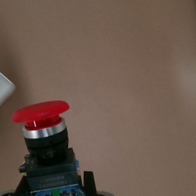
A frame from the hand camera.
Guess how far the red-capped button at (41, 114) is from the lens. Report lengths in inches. Depth: 5.1 in.
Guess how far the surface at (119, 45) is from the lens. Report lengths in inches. Depth: 17.5 in.
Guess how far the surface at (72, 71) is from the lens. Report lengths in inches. Depth: 16.6 in.
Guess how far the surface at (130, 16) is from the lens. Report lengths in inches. Depth: 17.7 in.
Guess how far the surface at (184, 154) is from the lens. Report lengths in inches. Depth: 19.4 in.
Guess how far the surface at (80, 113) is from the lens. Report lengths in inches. Depth: 16.8 in.
